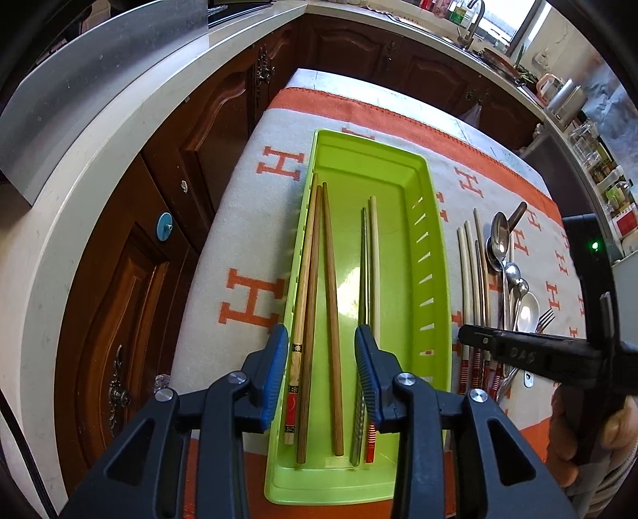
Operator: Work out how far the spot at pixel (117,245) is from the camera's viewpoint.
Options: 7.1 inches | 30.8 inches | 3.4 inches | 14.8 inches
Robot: 7.1 inches
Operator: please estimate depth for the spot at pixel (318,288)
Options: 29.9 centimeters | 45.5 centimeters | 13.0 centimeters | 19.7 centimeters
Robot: 19.7 centimeters
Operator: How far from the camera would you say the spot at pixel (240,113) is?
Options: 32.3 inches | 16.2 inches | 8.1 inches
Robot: 16.2 inches
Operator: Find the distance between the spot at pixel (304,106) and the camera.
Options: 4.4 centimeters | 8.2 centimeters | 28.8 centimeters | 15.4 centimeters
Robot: 28.8 centimeters
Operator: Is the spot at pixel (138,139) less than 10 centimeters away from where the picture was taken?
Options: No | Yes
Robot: No
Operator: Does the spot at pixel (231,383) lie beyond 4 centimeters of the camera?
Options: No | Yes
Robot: Yes
